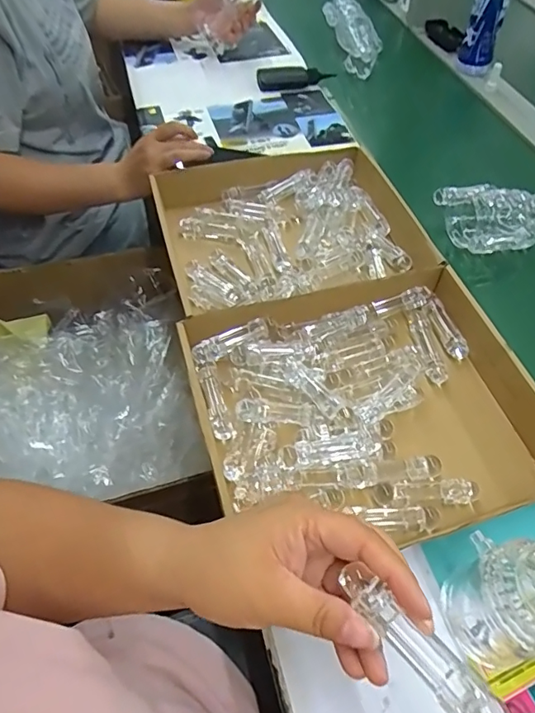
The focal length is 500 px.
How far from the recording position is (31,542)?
0.316 m

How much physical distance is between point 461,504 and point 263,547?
10.66 inches

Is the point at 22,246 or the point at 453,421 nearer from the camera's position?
the point at 453,421

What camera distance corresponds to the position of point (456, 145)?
1151 millimetres

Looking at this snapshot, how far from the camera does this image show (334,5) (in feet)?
3.556

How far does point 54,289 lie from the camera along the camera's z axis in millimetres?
837

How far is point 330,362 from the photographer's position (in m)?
0.534

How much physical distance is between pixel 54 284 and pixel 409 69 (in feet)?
3.243

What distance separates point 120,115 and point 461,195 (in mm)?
880

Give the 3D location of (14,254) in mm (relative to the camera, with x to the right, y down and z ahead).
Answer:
(-448, -180, 942)

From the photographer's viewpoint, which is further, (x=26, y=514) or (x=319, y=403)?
(x=319, y=403)

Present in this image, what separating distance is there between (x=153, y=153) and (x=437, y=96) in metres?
0.802

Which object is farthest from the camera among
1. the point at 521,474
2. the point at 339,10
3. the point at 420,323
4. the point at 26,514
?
the point at 339,10

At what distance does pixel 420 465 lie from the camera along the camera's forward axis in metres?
0.464

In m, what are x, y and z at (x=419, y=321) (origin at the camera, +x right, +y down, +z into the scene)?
(0.175, -0.039, 0.563)

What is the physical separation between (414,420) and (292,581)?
1.001 ft

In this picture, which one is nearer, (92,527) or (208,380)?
(92,527)

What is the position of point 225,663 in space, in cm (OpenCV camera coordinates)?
(-3.9, 29.8, 47.9)

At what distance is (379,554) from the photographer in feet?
0.776

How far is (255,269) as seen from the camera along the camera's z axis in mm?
657

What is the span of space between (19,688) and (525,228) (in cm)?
70.4

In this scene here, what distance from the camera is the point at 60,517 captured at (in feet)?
1.073

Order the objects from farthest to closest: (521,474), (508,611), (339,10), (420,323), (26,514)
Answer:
(339,10), (420,323), (521,474), (26,514), (508,611)
